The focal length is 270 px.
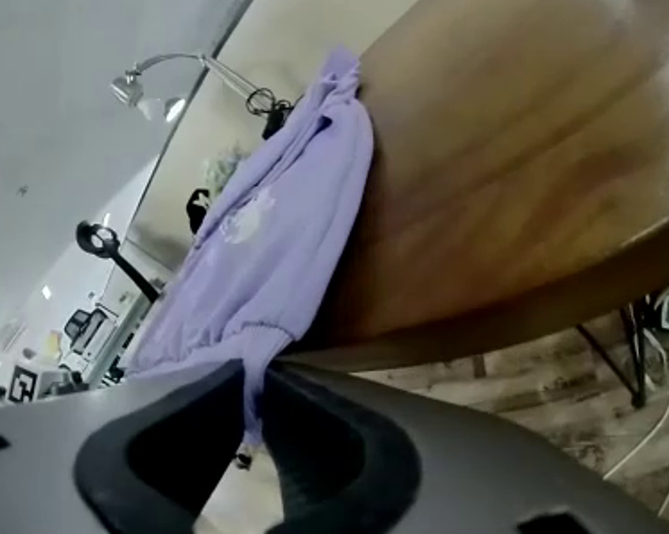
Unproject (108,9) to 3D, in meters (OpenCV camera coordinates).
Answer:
(-2.579, -3.209, 1.642)

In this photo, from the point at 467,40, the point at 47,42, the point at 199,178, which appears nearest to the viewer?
the point at 467,40

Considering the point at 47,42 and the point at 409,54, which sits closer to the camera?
the point at 409,54

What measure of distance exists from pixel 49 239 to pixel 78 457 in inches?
210.54

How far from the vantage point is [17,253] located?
2309 millimetres

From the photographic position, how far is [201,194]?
0.61 metres

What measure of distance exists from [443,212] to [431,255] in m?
0.02

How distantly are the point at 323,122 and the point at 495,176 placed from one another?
0.24m

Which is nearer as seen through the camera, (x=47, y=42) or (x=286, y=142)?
(x=286, y=142)

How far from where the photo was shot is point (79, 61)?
1850 millimetres

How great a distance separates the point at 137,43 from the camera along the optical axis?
249.5 cm

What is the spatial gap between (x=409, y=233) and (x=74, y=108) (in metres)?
4.73

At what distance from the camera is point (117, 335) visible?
3.753 feet

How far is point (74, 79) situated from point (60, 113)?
0.54 meters

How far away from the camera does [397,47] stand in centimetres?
29.2

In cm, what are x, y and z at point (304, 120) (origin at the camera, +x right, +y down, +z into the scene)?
(-3.1, -18.1, 30.6)

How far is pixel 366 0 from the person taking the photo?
15.43 inches

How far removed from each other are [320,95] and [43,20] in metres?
3.70

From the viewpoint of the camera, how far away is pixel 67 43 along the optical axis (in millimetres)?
1490

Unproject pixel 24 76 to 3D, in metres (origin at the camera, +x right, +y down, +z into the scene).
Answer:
(-3.278, -2.078, 1.224)

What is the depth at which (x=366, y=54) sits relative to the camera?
0.43m

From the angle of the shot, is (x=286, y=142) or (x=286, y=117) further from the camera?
(x=286, y=117)

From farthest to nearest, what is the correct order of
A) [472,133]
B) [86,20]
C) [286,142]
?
1. [86,20]
2. [286,142]
3. [472,133]
